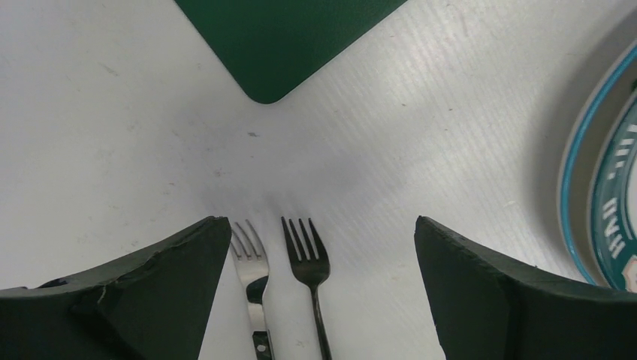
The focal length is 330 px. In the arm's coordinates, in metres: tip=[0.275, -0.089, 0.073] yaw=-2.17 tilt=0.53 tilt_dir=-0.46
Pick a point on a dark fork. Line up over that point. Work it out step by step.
Dark fork: pixel (304, 255)
Going straight down, the gripper lands at: (329, 190)
Offset right in the image ≈ -0.017 m
Offset up in the image ≈ -0.047 m
Image right, in the arm's axes = (cos(yaw), sin(yaw)) = (cos(-2.17), sin(-2.17)) = (-0.564, -0.826)
Image up, in the arm's axes = (-sin(yaw), cos(yaw)) = (0.826, -0.564)
Move = offset right × image right + offset up × image up = -0.017 × (-0.564, -0.826) + (-0.047) × (0.826, -0.564) = (-0.029, 0.041) m
Goal = tip + move = (0.275, -0.089) + (-0.029, 0.041) = (0.246, -0.048) m
Distance to move = √((-0.029)² + 0.041²) = 0.050 m
Lined up to begin with (within 0.02 m)? 0.050 ≥ 0.02, so no
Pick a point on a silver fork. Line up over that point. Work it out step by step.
Silver fork: pixel (252, 277)
Going straight down, the gripper lands at: (329, 190)
Offset right in the image ≈ -0.054 m
Offset up in the image ≈ -0.067 m
Image right, in the arm's axes = (cos(yaw), sin(yaw)) = (cos(-2.17), sin(-2.17)) = (-0.564, -0.826)
Image up, in the arm's axes = (-sin(yaw), cos(yaw)) = (0.826, -0.564)
Move = offset right × image right + offset up × image up = -0.054 × (-0.564, -0.826) + (-0.067) × (0.826, -0.564) = (-0.025, 0.082) m
Goal = tip + move = (0.275, -0.089) + (-0.025, 0.082) = (0.250, -0.007) m
Distance to move = √((-0.025)² + 0.082²) = 0.086 m
Lined up to begin with (within 0.02 m)? 0.086 ≥ 0.02, so no
